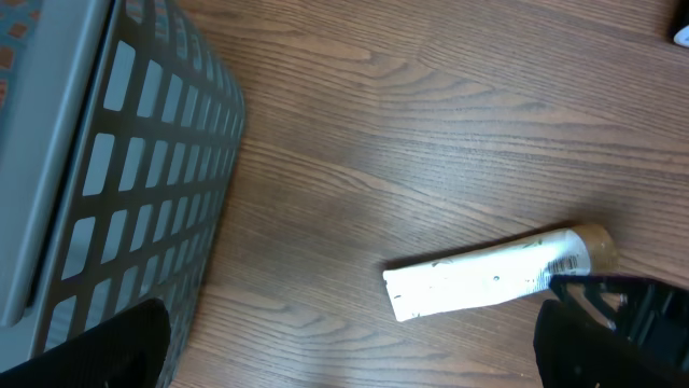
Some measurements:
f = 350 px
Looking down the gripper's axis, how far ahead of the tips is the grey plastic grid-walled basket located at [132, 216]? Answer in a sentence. Along the tool axis, the grey plastic grid-walled basket sits beyond the tool tip by 8.5 cm.
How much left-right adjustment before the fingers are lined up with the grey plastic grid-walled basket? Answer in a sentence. The lateral move that lines the hand up with the grey plastic grid-walled basket is 10.9 cm to the left.
